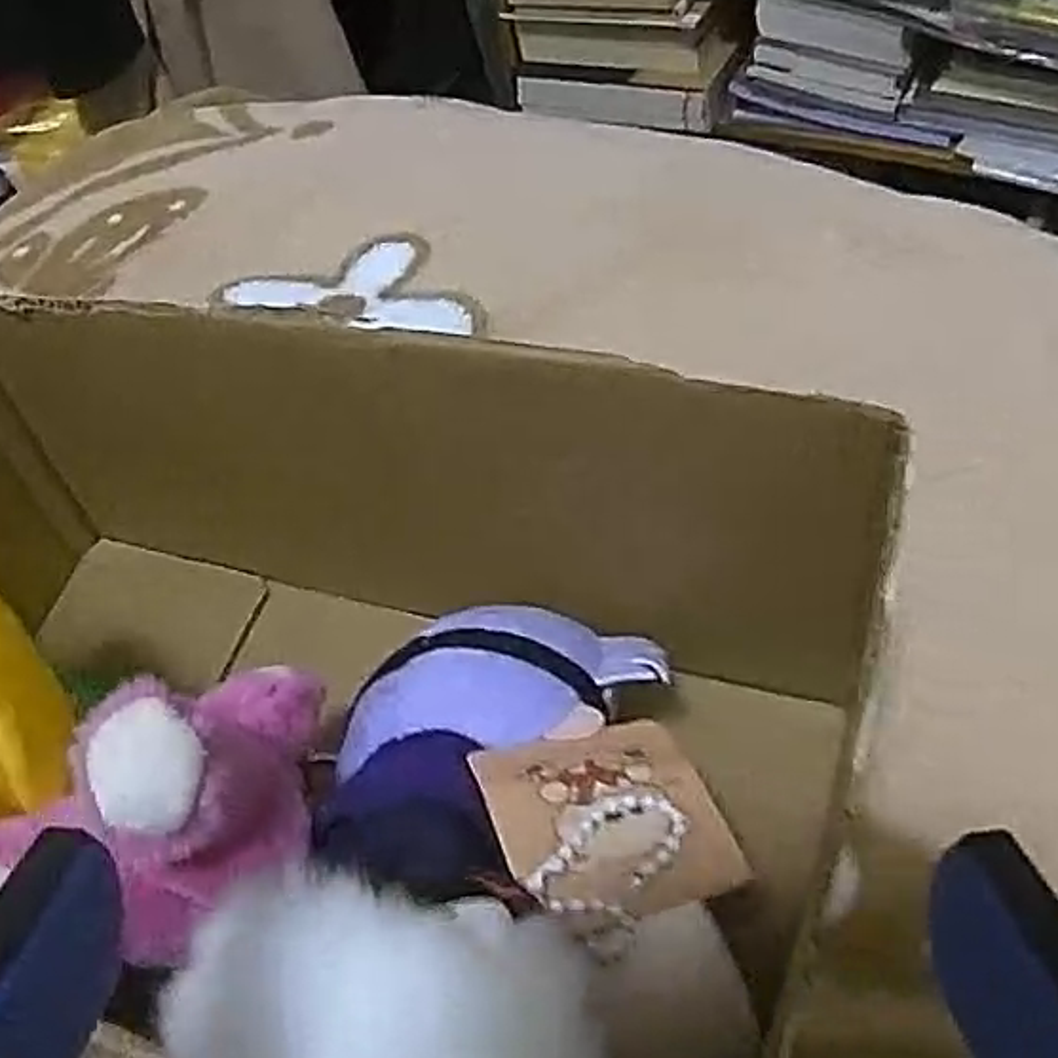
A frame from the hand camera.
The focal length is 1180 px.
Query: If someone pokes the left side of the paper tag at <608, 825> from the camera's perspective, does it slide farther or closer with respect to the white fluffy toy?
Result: Farther.
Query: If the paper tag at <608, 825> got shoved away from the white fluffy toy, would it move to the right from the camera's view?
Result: Yes.
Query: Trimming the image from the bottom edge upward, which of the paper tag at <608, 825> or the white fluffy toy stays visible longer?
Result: The paper tag.
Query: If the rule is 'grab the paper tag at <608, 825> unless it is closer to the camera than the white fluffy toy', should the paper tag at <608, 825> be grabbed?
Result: Yes.
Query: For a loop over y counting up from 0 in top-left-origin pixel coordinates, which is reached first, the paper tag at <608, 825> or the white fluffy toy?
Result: The paper tag.
